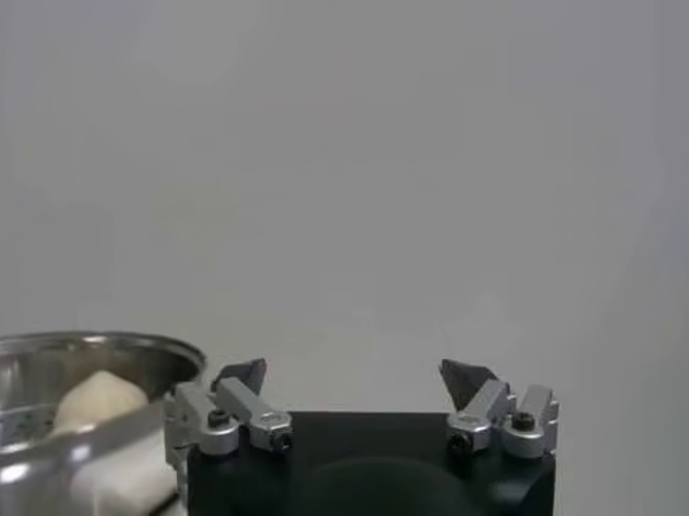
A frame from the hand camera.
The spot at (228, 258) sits 62.2 centimetres from the camera.
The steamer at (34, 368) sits 44.3 centimetres from the camera.
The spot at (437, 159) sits 51.2 centimetres from the camera.
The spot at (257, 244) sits 60.6 centimetres from the camera.
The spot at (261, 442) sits 14.5 centimetres from the camera.
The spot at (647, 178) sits 45.2 centimetres from the camera.
